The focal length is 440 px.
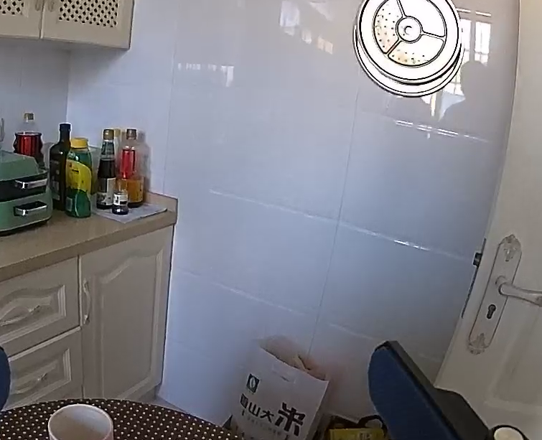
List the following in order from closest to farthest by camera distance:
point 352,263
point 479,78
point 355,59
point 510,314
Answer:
point 510,314
point 479,78
point 355,59
point 352,263

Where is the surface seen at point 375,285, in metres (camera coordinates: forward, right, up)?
(1.169, 0.285, -0.173)

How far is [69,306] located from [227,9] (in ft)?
3.113

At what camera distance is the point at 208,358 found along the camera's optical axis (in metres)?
1.464

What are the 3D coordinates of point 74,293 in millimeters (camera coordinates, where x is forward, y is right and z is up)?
(1074, -512, -196)

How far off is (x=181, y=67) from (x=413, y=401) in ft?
4.376

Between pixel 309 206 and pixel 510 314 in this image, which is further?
pixel 309 206

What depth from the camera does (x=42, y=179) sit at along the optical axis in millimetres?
1011

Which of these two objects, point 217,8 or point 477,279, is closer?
point 477,279

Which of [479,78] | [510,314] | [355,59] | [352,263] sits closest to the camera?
[510,314]

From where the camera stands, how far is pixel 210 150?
1.311 meters

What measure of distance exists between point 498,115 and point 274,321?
0.859m

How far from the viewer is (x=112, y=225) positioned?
1.205 meters

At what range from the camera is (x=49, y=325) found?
101.4 cm

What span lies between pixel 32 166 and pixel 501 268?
111.5 centimetres

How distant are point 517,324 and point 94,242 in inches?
40.43

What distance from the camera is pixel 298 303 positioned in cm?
127.7

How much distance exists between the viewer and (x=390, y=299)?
1.159 m

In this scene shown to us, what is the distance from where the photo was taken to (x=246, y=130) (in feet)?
4.088

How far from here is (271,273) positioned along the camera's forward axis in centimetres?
129.9

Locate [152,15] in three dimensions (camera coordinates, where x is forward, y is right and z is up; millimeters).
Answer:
(1296, -362, 669)

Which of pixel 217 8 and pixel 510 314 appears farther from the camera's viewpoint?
pixel 217 8

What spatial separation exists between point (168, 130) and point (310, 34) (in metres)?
0.548
